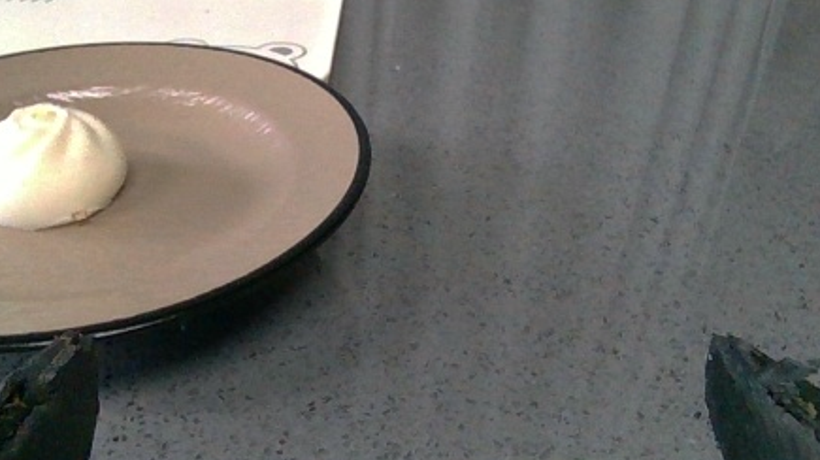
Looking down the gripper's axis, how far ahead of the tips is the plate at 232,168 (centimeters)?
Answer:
20.6 centimeters
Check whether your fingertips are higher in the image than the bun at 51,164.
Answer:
no
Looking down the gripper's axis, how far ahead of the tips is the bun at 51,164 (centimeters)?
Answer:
16.5 centimeters
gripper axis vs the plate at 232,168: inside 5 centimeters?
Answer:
no
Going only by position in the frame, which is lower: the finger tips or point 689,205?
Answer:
the finger tips
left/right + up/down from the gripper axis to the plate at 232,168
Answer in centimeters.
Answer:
left by 4.8 centimeters, down by 8.4 centimeters
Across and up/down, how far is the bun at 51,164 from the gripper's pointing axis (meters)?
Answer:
left by 0.108 meters, down by 0.060 meters
